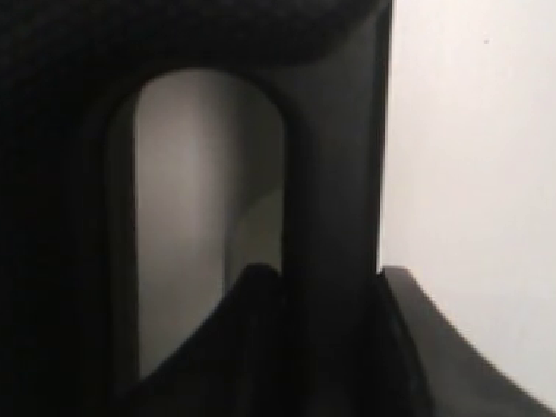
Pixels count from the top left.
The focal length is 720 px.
dist the surface at (468, 155) to the surface at (426, 410)? Reply in plain English.
The distance from the surface at (468, 155) to the surface at (426, 410) is 8.0 cm.
The surface at (192, 155) and the surface at (426, 410): which one is nearer to the camera? Reply in plain English.
Looking at the surface at (192, 155) and the surface at (426, 410), the camera sits closer to the surface at (426, 410).
Next, the distance between the surface at (414, 182) and the surface at (192, 155). Reply in plain English.
A straight line from the surface at (414, 182) to the surface at (192, 155) would be 4.5 cm long.
depth of the surface at (468, 155)
Reply in plain English.
The range from the camera to the surface at (468, 155) is 14.5 cm.
What's the depth of the surface at (480, 107) in this frame? Reply in plain English.
Relative to the camera, the surface at (480, 107) sits at a depth of 14.1 cm.
Tell me how far into the scene the surface at (514, 13) sits, measured from the camera. Reply in plain English.
The distance between the lens and the surface at (514, 13) is 13.6 cm.
Has the surface at (163, 286) got more than 26 cm of space between it and the camera? Write 1 for yes and 0 for no.
0
